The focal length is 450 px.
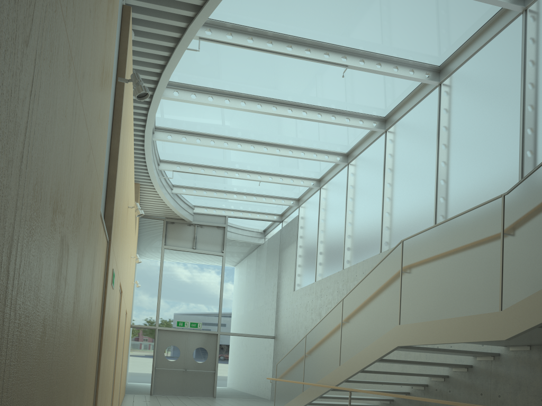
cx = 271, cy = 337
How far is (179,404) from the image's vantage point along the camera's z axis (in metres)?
11.5

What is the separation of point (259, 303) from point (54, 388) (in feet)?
44.8

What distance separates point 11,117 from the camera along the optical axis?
0.91 meters

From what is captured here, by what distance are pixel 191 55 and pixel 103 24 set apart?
568 centimetres

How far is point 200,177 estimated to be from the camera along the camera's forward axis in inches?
483

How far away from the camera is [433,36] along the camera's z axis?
21.7ft

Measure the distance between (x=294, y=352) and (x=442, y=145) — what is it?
4.34 meters

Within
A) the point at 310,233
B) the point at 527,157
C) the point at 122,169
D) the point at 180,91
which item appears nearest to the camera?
the point at 122,169

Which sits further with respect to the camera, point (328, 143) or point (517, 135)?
point (328, 143)

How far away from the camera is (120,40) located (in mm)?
3850

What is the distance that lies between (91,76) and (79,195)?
1.81ft

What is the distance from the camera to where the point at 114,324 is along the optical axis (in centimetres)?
508

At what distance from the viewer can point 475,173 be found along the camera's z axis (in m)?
6.48

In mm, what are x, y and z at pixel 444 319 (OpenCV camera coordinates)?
(1702, -181, 4414)

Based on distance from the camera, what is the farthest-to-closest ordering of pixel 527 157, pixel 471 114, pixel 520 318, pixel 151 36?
pixel 471 114, pixel 151 36, pixel 527 157, pixel 520 318

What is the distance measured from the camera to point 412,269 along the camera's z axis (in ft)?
16.5

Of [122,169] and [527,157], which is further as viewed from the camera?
[527,157]

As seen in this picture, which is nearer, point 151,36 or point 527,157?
point 527,157

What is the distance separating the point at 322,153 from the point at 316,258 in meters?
2.75

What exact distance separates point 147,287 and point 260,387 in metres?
4.88

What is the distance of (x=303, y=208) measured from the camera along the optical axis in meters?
13.6

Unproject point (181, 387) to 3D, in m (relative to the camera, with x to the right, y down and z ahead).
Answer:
(-2.86, 1.61, 14.41)

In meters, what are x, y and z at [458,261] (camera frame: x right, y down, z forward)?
(1.80, -0.72, 4.31)
